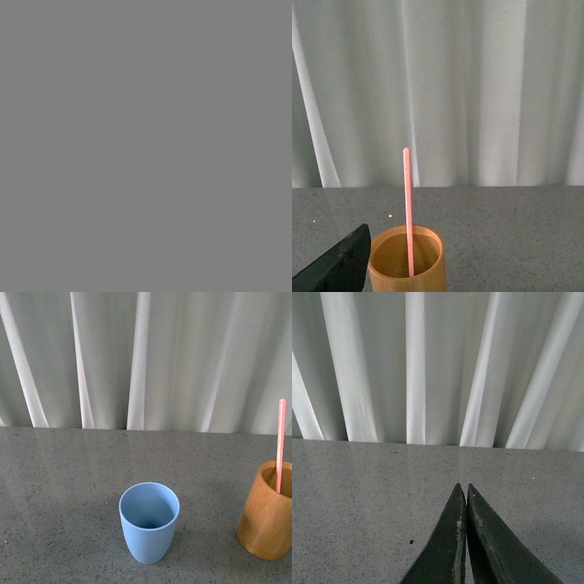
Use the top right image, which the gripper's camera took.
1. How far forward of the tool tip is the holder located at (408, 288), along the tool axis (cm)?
11.0 centimetres
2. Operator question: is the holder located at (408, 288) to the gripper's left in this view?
yep
